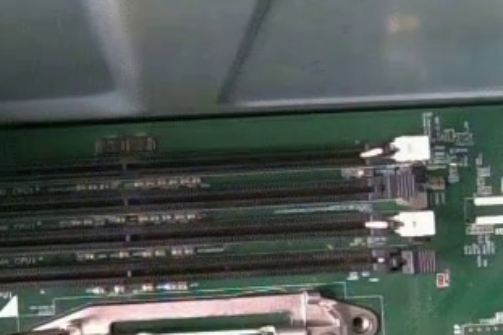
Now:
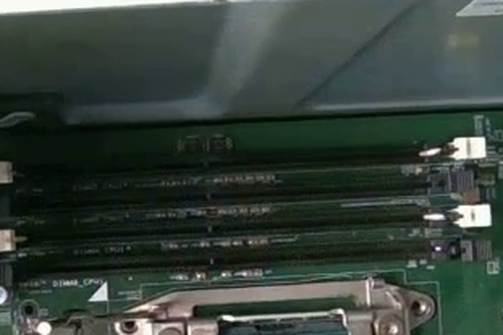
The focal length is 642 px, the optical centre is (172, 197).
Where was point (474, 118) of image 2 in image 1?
[422, 116]
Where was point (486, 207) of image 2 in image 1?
[429, 214]
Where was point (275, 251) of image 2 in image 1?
[202, 262]
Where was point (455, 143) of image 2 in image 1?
[396, 143]
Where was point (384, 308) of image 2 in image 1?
[320, 325]
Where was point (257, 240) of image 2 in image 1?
[182, 250]
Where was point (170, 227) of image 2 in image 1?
[86, 235]
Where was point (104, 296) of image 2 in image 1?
[13, 312]
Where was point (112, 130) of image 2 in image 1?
[23, 129]
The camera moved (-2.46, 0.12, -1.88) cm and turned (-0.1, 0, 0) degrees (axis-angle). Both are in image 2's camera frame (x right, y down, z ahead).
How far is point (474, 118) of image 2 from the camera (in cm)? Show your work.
In image 1: (422, 116)
Lens distortion: small
Without the rotation = (422, 116) rotated by (0.1, 0, 0) degrees = (422, 115)
Disparity in x = 422 − 474 = -52 px
Pixels from centre = 422 − 172 = 250 px
Depth = (focal length × move right − pixels from centre × move ahead) / disparity = (642 × (-2.46) − 250 × (-1.88)) / (-52) = (-1579.32 − (-470)) / (-52) = -1109.32 / (-52) = 21.3 cm
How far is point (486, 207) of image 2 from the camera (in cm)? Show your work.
In image 1: (429, 214)
Lens distortion: small
Without the rotation = (429, 214) rotated by (0.1, 0, 0) degrees = (429, 213)
Disparity in x = 429 − 486 = -57 px
Pixels from centre = 429 − 172 = 257 px
Depth = (focal length × move right − pixels from centre × move ahead) / disparity = (642 × (-2.46) − 257 × (-1.88)) / (-57) = (-1579.32 − (-483.16)) / (-57) = -1096.16 / (-57) = 19.2 cm
